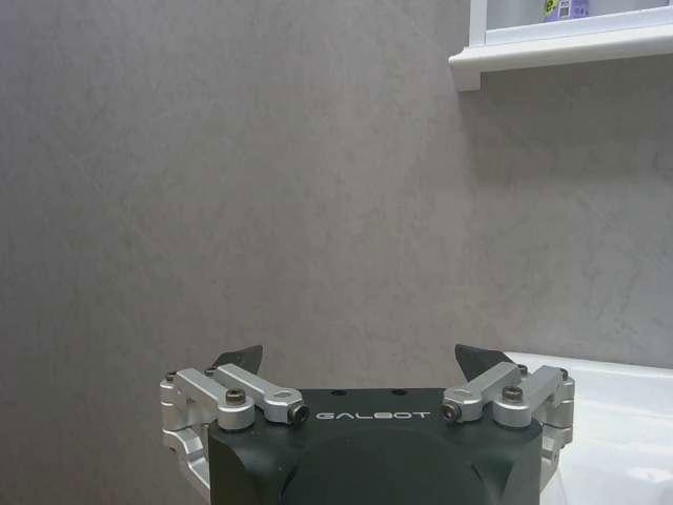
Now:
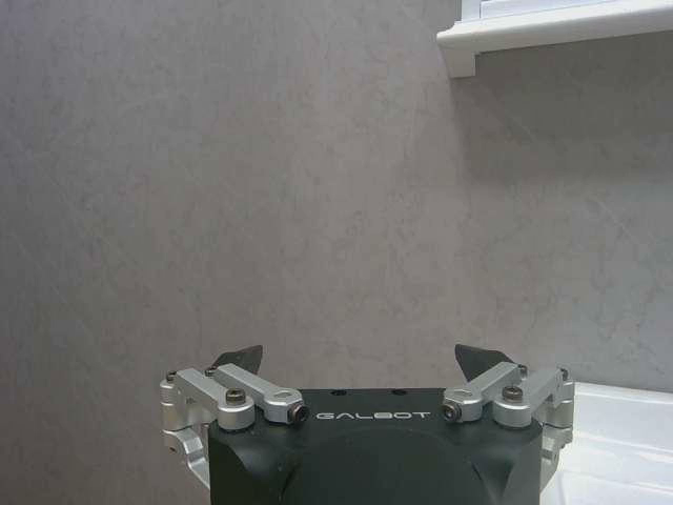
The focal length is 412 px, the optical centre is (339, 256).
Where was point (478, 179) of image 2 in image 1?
[483, 180]
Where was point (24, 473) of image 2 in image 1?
[62, 451]
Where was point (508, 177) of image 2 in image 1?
[509, 178]
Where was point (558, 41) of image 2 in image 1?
[551, 64]
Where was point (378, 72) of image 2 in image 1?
[394, 85]
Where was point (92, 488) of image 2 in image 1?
[125, 464]
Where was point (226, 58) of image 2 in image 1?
[257, 71]
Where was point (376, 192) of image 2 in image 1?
[392, 191]
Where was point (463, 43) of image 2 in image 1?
[470, 66]
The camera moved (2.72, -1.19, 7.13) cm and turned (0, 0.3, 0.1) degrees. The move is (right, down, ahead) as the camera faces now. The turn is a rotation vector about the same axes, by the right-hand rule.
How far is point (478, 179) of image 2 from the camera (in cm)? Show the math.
Same point in image 1: (483, 180)
Lens distortion: small
With the camera's turn undone = (483, 180) rotated by (0, -0.3, -0.1) degrees = (480, 180)
Shift in x = 480 - 478 = 2 px, too small to triangulate
Depth by eye: about 50.9 cm
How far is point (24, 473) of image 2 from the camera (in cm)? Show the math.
Same point in image 1: (62, 451)
Lens distortion: too large to triangulate
Depth by eye: about 89.3 cm
